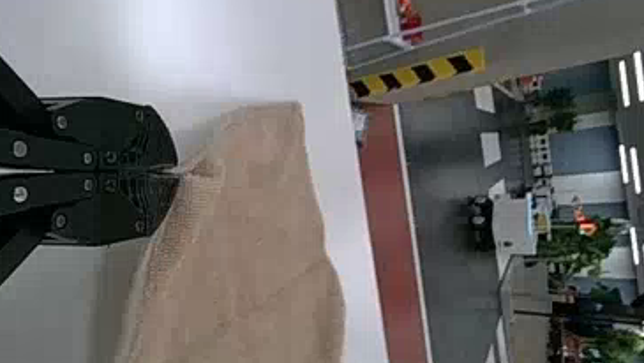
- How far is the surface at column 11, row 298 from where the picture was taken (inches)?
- 8.3 inches.
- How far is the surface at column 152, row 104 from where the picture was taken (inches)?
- 11.7 inches.
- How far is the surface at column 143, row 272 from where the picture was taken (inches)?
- 10.6 inches.
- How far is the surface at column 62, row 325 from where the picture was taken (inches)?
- 9.1 inches.
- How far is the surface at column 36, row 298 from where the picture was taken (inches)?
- 8.7 inches.
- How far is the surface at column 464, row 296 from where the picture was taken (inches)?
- 168.7 inches.
